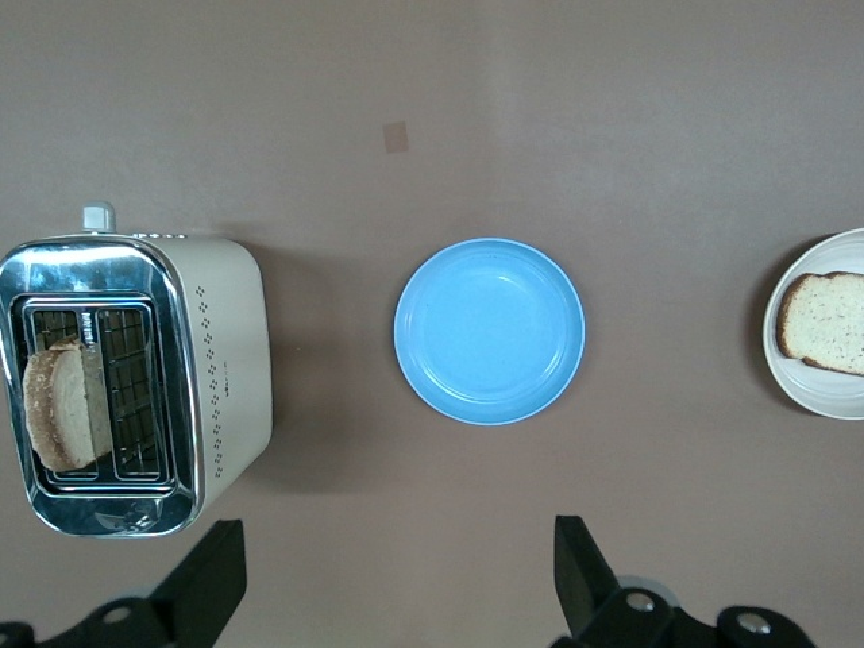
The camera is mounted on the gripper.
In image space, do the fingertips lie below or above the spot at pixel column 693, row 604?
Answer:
Above.
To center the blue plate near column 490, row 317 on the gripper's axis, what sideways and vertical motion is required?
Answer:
Right: 6.8 centimetres, then up: 4.0 centimetres.
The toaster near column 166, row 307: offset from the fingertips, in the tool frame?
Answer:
Left: 19.6 centimetres, then up: 5.9 centimetres, then forward: 23.9 centimetres.
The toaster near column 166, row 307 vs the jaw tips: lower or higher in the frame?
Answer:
Higher.
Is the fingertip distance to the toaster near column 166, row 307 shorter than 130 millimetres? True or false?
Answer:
False.
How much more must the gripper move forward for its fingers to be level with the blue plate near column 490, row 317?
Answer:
40.0 centimetres.
